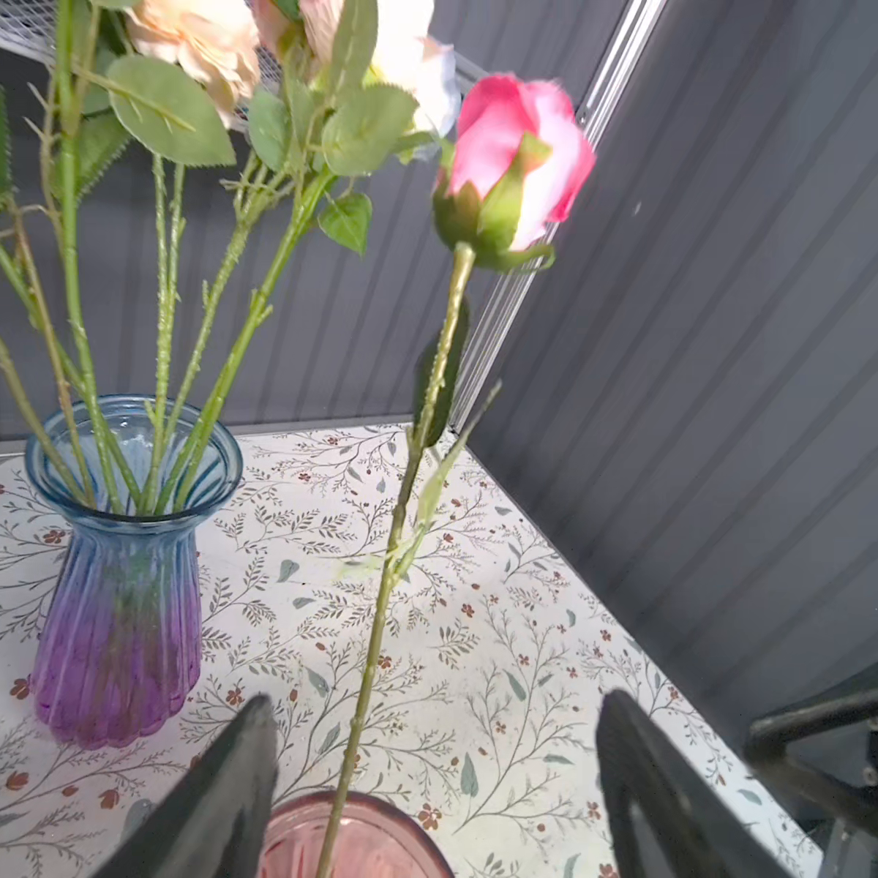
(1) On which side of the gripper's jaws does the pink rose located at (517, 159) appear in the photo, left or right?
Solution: Right
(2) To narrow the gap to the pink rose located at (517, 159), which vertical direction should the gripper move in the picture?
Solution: Up
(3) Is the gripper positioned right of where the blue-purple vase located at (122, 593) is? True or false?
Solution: True
